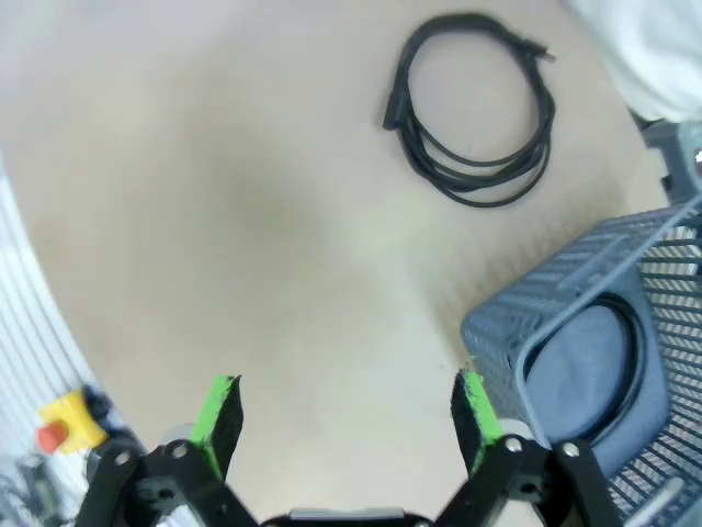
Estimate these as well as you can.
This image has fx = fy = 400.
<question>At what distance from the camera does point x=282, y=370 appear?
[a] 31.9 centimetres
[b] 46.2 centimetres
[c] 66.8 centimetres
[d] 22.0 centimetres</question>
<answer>a</answer>
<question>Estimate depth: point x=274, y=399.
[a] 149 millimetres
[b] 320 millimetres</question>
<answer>b</answer>
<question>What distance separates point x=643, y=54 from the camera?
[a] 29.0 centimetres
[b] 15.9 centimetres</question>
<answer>a</answer>
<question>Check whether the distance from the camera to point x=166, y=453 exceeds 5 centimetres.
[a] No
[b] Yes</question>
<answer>b</answer>
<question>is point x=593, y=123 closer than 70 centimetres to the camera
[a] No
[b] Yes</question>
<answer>b</answer>
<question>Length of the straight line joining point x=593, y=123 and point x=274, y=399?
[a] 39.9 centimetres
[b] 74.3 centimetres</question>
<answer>a</answer>
